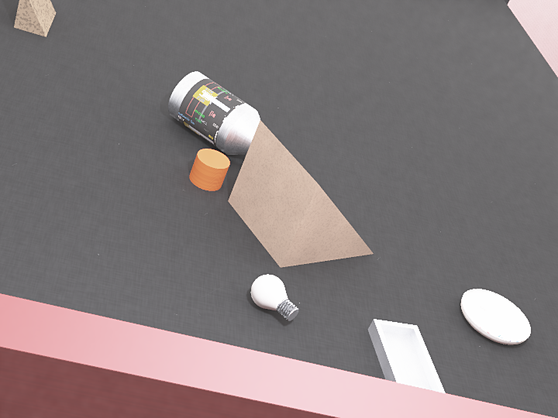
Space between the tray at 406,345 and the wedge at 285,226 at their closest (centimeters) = 9.0
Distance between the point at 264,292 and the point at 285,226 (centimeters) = 8.6
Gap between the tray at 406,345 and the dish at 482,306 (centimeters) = 7.1
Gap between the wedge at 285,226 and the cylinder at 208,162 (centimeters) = 1.8
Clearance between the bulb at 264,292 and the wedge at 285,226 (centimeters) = 4.6
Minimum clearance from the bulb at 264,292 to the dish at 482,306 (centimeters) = 18.8
